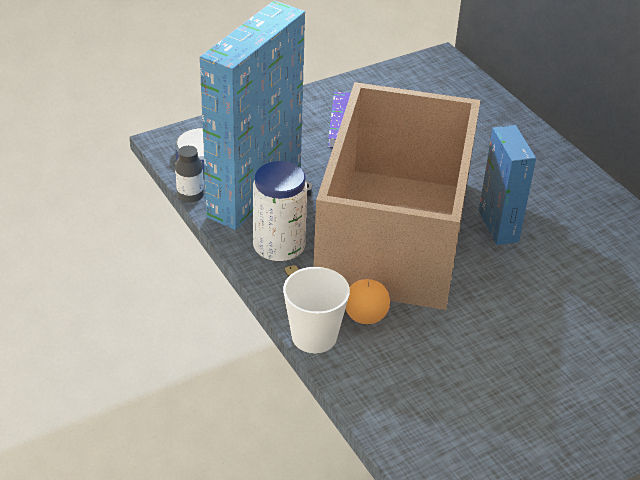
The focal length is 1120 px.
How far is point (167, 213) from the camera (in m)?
2.904
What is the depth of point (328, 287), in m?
1.573
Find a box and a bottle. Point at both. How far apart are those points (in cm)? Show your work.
Box: at (251, 107), depth ≈ 164.7 cm
Bottle: at (189, 175), depth ≈ 176.6 cm
Offset across the image ≈ 14.0 cm
Depth offset = 176.6 − 164.7 = 11.9 cm
Straight-line distance = √(offset across the image² + depth offset²) = √(14.0² + 11.9²) = 18.4 cm
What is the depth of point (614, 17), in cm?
180.2
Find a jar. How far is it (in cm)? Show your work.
Position in the image: (279, 211)
Edge pixels: (280, 161), (280, 260)
Size in the image = 260 − 161 = 99 px
Physical size ≈ 15.1 cm
Distance from the camera = focal length × physical size ÷ size in the image = 1120 × 15.1 ÷ 99 = 170.8 cm
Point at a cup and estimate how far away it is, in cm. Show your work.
Position in the image: (315, 297)
Edge pixels: (300, 348), (322, 268)
Size in the image = √((322 − 300)² + (348 − 268)²) = 83 px
Physical size ≈ 11.6 cm
Distance from the camera = focal length × physical size ÷ size in the image = 1120 × 11.6 ÷ 83 = 156.5 cm
